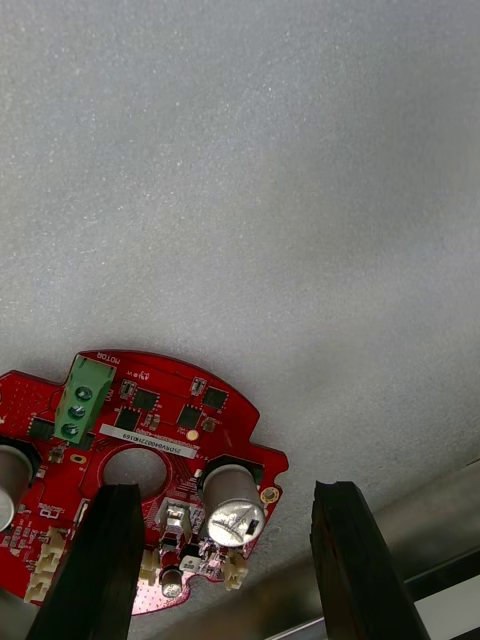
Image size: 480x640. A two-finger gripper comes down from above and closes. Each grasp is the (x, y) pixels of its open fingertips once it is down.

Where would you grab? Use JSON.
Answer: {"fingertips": [[164, 507], [291, 474]]}

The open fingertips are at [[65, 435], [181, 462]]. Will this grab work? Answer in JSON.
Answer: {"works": false, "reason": "finger_hits_object"}

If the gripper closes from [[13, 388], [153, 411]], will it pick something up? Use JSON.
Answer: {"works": true}

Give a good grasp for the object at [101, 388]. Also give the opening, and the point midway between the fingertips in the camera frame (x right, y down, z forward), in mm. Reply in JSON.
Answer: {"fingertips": [[22, 377], [147, 408]], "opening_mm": 32, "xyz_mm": [-37, 21, 101]}

